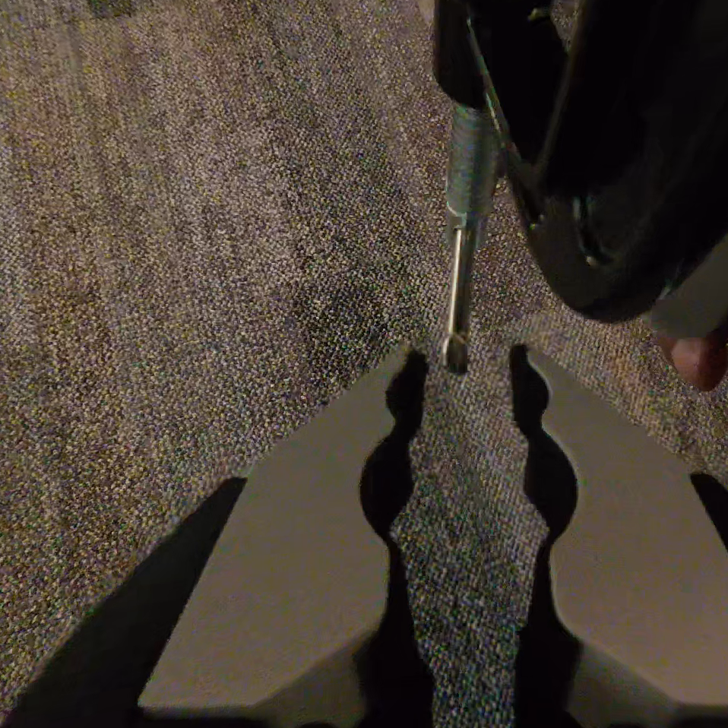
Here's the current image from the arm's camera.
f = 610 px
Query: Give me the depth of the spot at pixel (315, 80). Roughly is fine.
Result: Estimated at 95 cm.
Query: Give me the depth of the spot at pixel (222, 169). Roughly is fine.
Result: Estimated at 89 cm.
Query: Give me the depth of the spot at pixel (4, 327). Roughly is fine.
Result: Estimated at 81 cm.
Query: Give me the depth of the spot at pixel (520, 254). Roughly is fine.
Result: Estimated at 81 cm.
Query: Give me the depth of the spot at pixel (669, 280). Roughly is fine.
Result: Estimated at 7 cm.
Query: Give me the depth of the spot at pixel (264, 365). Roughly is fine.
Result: Estimated at 77 cm.
